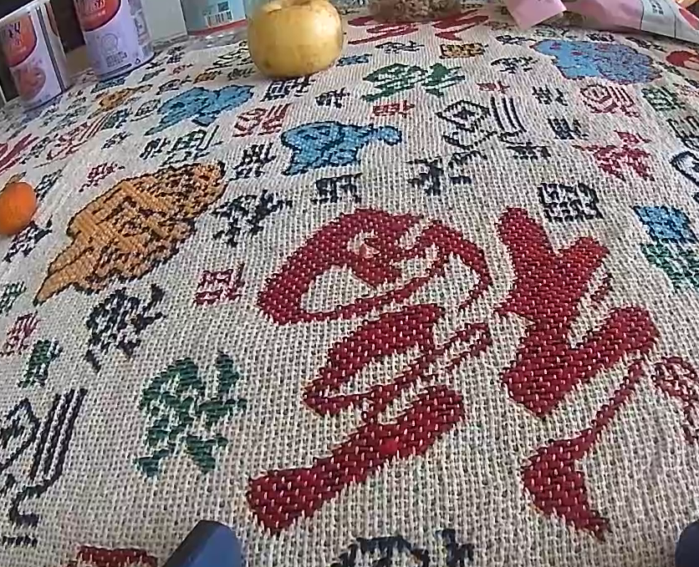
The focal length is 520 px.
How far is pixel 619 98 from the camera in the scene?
0.247 meters

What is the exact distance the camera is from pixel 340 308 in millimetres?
156

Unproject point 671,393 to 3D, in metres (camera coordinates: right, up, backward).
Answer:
(0.084, -0.027, -0.114)

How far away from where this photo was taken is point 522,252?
0.163 m

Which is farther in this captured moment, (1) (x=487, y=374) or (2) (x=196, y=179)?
(2) (x=196, y=179)

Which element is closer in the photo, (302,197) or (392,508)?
(392,508)

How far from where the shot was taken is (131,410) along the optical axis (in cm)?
14.2

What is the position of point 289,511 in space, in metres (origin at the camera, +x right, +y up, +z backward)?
(-0.015, -0.052, -0.111)

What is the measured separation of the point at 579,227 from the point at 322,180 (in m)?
0.100

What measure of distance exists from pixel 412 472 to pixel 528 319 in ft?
0.188

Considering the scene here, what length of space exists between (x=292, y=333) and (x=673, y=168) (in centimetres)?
17.0

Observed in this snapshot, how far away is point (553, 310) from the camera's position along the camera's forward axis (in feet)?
0.466

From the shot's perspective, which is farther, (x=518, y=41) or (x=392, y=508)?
(x=518, y=41)

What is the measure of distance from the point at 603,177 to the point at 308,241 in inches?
4.62

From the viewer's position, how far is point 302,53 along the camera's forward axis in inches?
11.98

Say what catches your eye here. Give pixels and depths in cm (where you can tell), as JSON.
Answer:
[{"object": "apple", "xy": [293, 35], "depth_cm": 29.7}, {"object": "mandarin", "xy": [11, 206]}]

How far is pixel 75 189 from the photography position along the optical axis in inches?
10.60

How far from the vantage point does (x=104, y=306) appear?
182 mm
